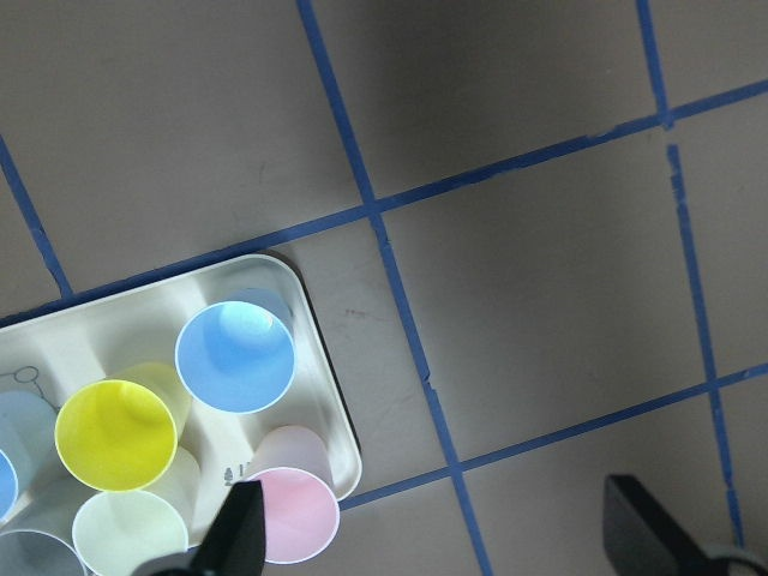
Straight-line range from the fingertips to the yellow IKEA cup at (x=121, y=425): 33.5 cm.
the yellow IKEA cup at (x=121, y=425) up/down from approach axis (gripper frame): Down by 7.3 cm.
